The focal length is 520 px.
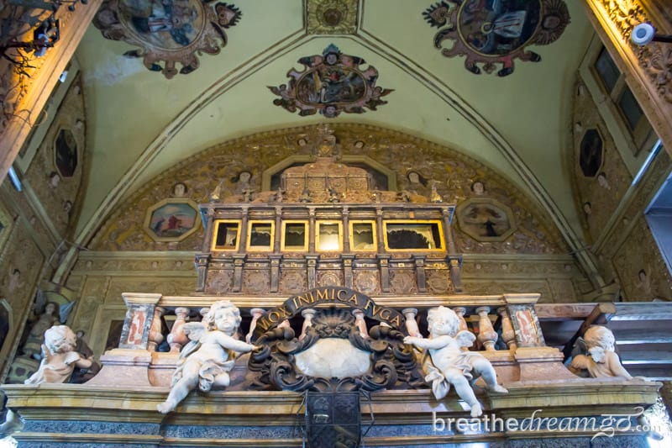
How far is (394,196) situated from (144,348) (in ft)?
19.5

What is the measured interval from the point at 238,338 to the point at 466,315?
2508 mm

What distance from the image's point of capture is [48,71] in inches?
223

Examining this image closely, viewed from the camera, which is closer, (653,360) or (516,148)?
(653,360)

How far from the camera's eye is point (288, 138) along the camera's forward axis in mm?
13734

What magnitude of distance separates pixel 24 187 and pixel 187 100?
161 inches

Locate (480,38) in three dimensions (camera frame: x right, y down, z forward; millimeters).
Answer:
(3182, -4101, 11484)

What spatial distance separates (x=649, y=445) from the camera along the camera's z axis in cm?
470

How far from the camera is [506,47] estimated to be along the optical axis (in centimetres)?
1155

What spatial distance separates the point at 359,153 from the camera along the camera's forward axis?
44.1 ft

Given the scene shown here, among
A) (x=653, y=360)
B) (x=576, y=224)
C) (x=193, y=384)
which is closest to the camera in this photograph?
(x=193, y=384)

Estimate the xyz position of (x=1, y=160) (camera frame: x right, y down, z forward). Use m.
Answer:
(-3.16, -0.60, 4.91)

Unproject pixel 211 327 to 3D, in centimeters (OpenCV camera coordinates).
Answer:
(-120, 99, 500)

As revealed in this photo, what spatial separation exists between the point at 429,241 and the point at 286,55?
6.00 meters

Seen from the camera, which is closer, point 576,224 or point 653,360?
point 653,360

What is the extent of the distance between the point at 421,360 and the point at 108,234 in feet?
30.4

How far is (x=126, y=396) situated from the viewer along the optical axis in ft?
15.2

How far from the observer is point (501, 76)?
39.4 feet

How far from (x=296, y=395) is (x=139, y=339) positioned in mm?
1742

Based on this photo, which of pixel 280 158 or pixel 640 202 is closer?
pixel 640 202

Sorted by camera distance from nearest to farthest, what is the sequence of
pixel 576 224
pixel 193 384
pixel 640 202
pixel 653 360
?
pixel 193 384, pixel 653 360, pixel 640 202, pixel 576 224

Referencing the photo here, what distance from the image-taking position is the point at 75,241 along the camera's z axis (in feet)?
37.8

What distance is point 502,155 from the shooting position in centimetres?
1290
